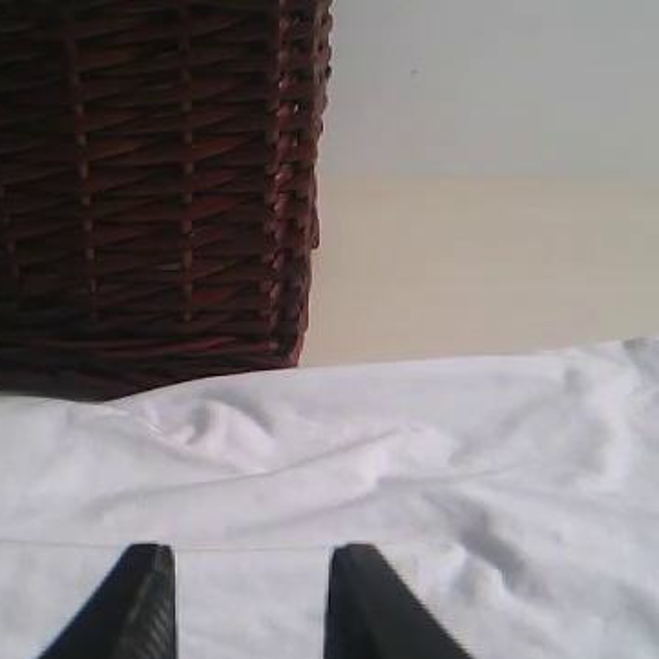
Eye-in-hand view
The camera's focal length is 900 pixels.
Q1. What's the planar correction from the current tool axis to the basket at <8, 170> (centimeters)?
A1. 10 to the left, then 1 up

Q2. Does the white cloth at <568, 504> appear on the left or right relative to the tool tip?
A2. right

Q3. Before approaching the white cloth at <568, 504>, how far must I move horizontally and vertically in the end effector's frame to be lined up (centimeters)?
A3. 14 to the right, then 12 down

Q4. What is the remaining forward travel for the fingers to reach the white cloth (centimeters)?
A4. 24

